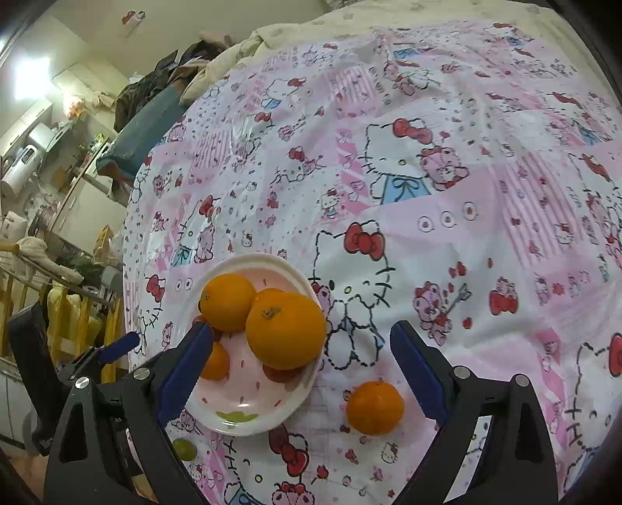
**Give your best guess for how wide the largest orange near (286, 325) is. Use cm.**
5.9 cm or so.

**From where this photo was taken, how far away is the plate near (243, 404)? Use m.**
The camera is 0.206 m from the plate near (243, 404).

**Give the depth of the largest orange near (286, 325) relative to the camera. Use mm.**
Looks like 157 mm.

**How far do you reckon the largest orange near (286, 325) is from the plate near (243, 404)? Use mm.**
Straight line: 124 mm.

